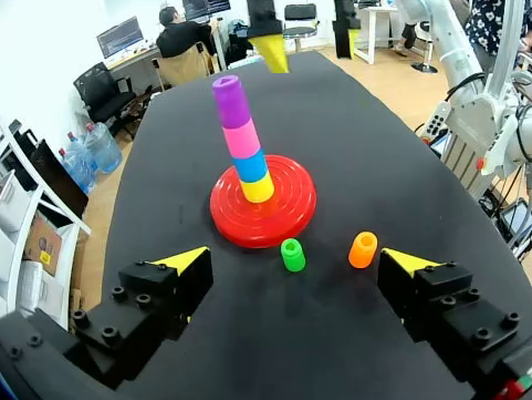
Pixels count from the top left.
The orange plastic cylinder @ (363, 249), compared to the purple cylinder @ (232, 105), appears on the right side in the image.
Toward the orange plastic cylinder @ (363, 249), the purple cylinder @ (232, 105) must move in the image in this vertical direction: down.
